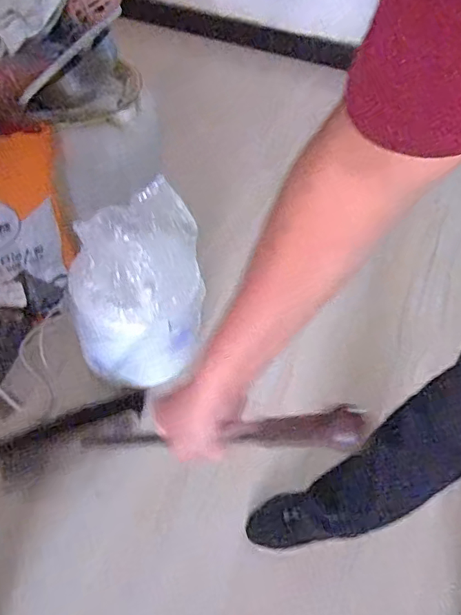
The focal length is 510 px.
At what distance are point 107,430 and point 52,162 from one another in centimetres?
55.8

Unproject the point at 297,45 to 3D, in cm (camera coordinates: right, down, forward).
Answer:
(28.7, -113.1, 219.4)

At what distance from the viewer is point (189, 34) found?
2042mm

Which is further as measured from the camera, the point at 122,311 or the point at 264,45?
the point at 264,45

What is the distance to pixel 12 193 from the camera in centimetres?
98.0

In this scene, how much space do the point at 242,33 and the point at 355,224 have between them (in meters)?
2.09

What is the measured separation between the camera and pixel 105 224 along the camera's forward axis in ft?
2.84

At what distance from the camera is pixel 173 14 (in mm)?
1973

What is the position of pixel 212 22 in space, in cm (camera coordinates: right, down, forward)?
(-7.3, -114.5, 201.0)

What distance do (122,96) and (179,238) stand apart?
361 millimetres

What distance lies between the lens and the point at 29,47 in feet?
2.87

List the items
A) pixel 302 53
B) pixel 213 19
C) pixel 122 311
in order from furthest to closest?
pixel 302 53
pixel 213 19
pixel 122 311

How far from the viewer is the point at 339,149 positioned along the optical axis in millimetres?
307

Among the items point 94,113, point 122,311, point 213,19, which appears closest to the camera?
point 122,311

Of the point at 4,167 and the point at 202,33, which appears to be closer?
the point at 4,167

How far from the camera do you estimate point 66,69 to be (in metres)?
0.94

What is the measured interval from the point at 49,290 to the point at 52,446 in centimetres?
35.5

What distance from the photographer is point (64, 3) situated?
36.13 inches

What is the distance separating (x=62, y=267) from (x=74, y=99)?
1.208ft

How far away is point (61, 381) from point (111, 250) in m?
0.43

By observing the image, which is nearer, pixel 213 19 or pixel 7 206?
pixel 7 206

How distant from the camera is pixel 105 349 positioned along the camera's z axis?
3.277 feet

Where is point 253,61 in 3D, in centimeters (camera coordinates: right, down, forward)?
(9.9, -105.3, 216.5)
